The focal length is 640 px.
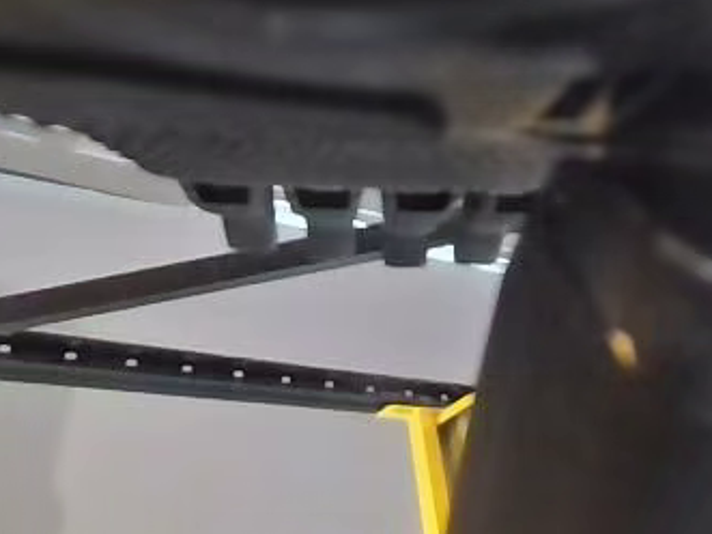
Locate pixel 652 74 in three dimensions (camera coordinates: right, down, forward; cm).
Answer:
(2.4, -1.5, 5.2)

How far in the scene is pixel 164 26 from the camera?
51 millimetres

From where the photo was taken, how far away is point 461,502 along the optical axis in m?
0.070

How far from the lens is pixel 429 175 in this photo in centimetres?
6.9

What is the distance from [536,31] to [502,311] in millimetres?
27

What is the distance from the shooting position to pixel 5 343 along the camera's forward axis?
0.651 m

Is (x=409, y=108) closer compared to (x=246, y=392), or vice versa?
(x=409, y=108)

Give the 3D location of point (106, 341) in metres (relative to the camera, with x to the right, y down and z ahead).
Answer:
(-0.271, 0.084, 0.703)

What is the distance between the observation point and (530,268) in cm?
6.1

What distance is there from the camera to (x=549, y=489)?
0.189 feet

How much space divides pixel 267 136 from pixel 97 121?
1.6 cm

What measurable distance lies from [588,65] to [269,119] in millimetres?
27

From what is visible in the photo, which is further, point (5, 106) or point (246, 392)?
point (246, 392)

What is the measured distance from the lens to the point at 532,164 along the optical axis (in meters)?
0.061

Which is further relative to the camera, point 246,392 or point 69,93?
point 246,392

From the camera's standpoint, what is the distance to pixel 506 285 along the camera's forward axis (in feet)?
0.212

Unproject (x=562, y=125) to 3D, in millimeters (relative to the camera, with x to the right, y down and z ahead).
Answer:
(18, -12, 56)

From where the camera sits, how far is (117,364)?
0.676 m

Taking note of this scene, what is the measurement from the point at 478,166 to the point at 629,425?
0.028 meters

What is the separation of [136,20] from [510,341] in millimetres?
43
